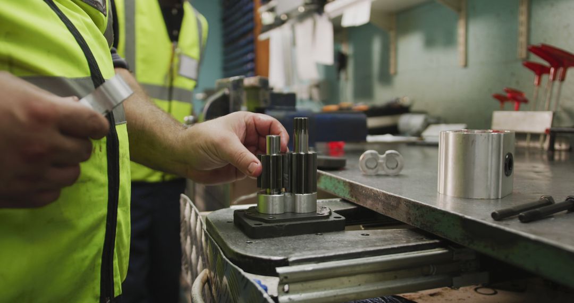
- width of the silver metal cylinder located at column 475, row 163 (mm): 106
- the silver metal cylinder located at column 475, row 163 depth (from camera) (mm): 795
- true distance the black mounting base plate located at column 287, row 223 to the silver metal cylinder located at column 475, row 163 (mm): 280
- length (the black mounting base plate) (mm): 148
